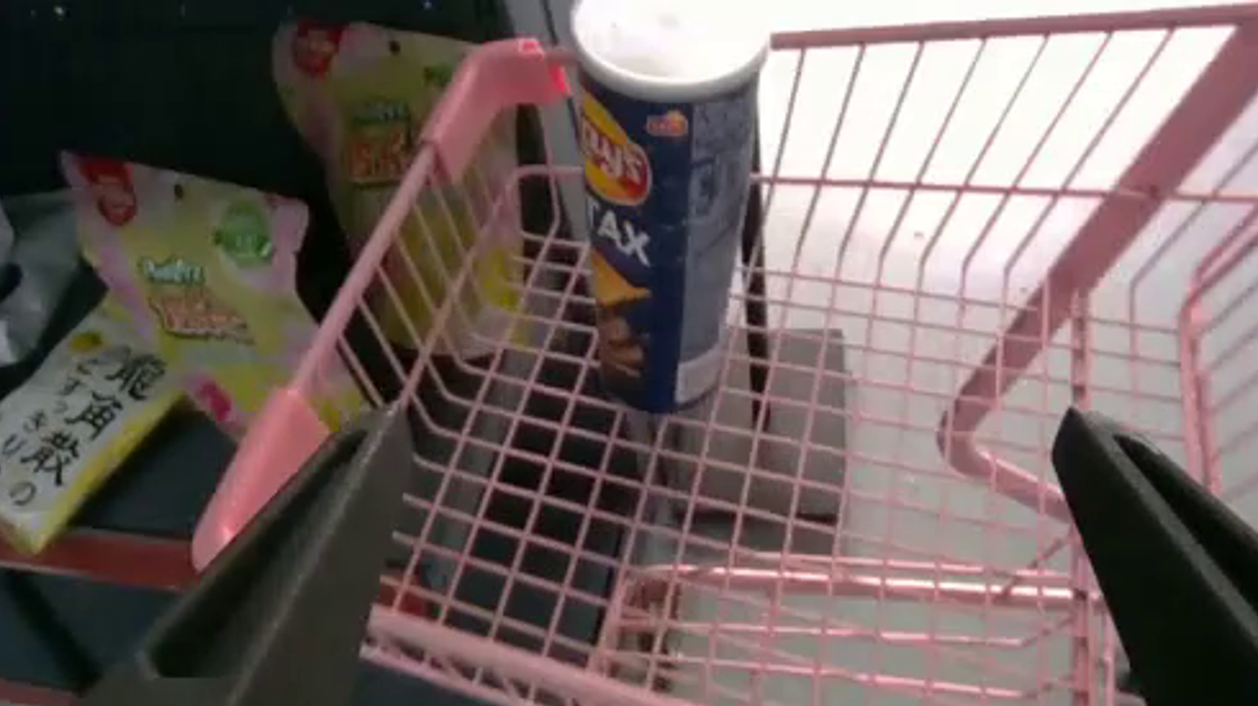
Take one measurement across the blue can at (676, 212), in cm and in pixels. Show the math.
Physical size ≈ 6.4 cm
Edge pixels: (587, 202), (743, 220)
Size in the image = sqrt((743 - 587)^2 + (220 - 202)^2) = 157 px
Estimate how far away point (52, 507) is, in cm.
54.4
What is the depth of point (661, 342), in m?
0.389
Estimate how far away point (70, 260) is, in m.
0.685
